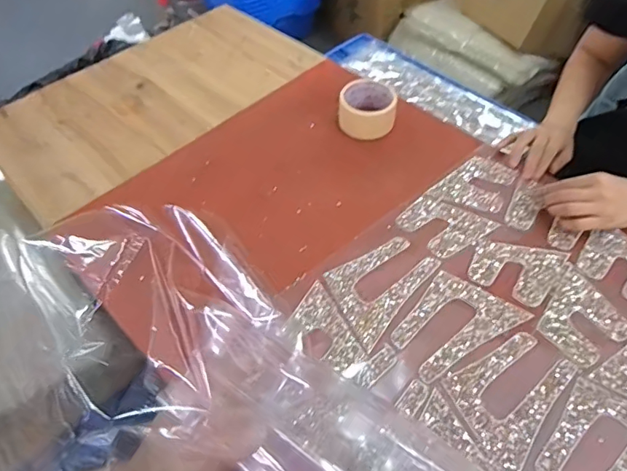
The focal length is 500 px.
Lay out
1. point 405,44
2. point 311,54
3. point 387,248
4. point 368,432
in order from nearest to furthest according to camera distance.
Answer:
point 368,432
point 387,248
point 311,54
point 405,44

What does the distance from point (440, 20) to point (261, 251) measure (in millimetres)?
1626

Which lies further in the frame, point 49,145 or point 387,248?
point 49,145

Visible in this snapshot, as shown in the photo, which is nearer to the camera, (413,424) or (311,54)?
(413,424)

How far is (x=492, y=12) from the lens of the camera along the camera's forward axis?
184.1 cm

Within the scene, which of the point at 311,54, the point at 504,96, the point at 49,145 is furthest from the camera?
the point at 504,96

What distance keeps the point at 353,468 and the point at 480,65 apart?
5.506ft

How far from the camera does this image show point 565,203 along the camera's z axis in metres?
0.678

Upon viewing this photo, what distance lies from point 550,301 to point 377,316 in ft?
0.712

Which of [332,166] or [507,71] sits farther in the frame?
[507,71]

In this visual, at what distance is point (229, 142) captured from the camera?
2.721 feet

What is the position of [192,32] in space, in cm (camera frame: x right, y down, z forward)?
(-25.3, -42.4, 104.2)

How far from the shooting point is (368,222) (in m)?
0.723

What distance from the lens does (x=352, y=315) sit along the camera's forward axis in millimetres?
629

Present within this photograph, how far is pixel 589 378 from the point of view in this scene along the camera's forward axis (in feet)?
1.892

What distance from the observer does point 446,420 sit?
0.552 metres

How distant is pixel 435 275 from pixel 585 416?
0.224 metres

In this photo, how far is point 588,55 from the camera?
890mm

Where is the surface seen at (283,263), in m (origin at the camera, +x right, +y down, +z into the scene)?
(-0.041, 0.038, 0.681)

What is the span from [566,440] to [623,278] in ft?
0.786

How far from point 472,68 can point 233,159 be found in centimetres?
135.8

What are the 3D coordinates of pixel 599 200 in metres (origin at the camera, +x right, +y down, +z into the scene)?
(0.362, -0.044, 0.652)

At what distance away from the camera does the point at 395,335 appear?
2.005 feet
